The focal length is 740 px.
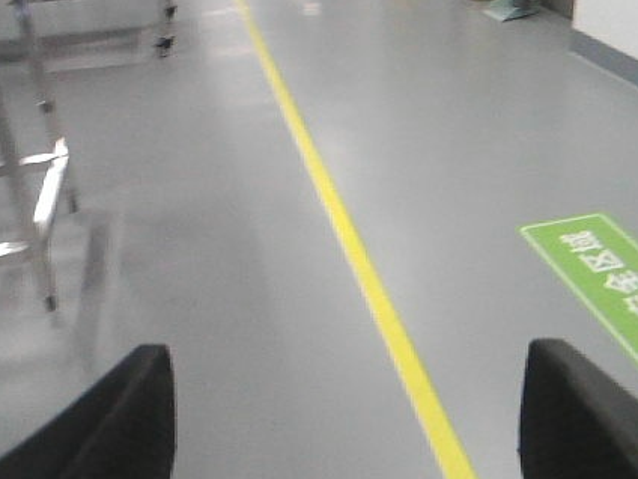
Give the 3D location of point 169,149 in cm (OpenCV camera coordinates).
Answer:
(-57.0, -34.3, 286.1)

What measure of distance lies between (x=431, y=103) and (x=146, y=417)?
3.07 metres

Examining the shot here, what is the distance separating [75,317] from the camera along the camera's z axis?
6.415 feet

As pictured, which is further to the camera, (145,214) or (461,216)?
(145,214)

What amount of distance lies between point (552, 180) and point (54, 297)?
1547 millimetres

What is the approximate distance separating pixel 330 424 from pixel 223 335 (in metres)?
0.41

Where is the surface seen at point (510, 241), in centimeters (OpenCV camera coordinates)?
(54.4, 0.7, 208.9)

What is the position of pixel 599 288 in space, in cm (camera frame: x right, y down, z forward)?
(71.0, 12.4, 186.5)

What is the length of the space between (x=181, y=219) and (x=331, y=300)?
68.7 cm

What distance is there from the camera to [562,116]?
286.4 centimetres

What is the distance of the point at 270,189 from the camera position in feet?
8.21

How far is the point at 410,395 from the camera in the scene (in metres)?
1.59

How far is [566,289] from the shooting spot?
1.87 metres

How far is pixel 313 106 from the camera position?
316.0 centimetres

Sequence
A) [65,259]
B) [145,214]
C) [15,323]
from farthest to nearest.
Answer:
[145,214]
[65,259]
[15,323]

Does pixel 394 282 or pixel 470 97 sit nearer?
pixel 394 282

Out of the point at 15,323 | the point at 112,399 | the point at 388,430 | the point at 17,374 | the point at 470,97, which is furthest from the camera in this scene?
the point at 470,97

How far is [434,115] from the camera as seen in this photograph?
297.3 cm

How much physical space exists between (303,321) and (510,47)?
2.40m

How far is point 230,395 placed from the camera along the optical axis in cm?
164.1

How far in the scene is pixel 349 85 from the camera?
3366 mm

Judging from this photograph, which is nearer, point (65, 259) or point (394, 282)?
point (394, 282)

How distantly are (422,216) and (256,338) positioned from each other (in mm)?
713
